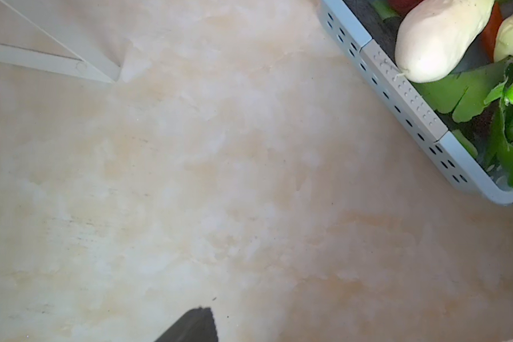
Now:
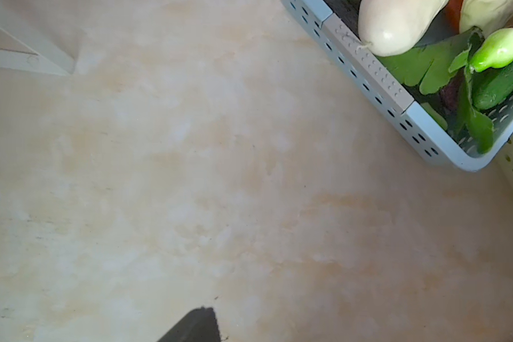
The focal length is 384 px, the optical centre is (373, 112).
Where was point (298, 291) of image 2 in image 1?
[321, 307]
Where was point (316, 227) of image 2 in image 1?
[341, 244]
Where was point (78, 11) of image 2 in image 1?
[125, 20]
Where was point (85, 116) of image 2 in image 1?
[127, 123]
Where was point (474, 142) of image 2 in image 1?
[504, 173]
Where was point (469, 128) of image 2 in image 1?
[500, 159]
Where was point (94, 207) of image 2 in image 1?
[132, 211]
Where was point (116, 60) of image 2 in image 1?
[159, 69]
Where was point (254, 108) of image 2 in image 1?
[287, 124]
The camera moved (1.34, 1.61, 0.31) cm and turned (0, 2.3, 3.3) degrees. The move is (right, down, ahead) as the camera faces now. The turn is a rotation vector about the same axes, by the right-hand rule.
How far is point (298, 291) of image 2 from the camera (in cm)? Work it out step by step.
Match in image 1: (321, 307)
Lens distortion: small, but non-square pixels can throw off triangulation
Depth ~ 29.8 cm
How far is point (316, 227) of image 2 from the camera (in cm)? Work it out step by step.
Match in image 1: (341, 244)
Lens distortion: small, but non-square pixels can throw off triangulation
Depth ~ 31.1 cm
